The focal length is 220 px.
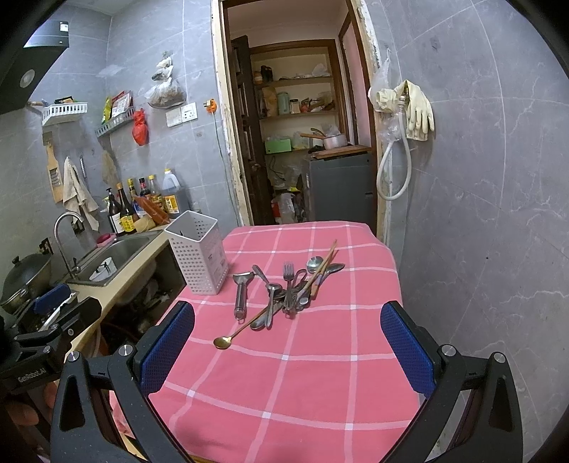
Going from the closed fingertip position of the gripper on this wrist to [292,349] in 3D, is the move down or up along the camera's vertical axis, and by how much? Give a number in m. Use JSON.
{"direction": "down", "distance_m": 0.134}

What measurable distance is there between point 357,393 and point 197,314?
33.2 cm

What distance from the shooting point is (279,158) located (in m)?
2.175

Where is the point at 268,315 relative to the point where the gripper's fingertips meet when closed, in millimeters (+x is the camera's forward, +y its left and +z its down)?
(250, 33, 100)

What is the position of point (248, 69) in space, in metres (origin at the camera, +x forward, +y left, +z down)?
(1.405, 0.317, -1.420)

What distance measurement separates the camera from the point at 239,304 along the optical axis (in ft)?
1.296

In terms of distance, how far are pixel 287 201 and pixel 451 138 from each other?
154.5cm

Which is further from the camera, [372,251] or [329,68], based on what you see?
[329,68]

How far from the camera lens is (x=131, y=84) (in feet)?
2.458

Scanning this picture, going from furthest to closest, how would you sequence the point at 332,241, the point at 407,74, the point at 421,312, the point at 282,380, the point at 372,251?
1. the point at 421,312
2. the point at 407,74
3. the point at 332,241
4. the point at 372,251
5. the point at 282,380

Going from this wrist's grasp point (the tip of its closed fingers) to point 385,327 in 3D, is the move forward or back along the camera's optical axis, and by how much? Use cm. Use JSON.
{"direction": "back", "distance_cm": 3.1}

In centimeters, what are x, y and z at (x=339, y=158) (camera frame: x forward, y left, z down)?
(129.3, -33.7, -51.4)

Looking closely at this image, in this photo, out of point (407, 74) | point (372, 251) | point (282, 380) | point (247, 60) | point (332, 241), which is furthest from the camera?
point (247, 60)

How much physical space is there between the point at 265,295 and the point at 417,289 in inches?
34.19

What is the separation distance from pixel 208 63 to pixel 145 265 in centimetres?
93.6

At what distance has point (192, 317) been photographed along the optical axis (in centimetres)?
10.2

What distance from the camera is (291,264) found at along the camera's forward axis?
0.532m

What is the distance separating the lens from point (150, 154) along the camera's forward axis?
3.093 ft

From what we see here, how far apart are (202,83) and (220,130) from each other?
27.5cm

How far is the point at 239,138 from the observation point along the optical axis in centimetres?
97.0

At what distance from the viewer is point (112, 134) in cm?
87.9

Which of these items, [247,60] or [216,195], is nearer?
[216,195]

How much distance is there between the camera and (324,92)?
1887mm

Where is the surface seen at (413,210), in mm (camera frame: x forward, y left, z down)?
(930, -618, -142)

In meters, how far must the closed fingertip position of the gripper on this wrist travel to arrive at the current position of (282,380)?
0.203

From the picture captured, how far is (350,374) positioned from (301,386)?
0.069 m

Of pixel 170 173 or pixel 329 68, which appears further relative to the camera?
pixel 329 68
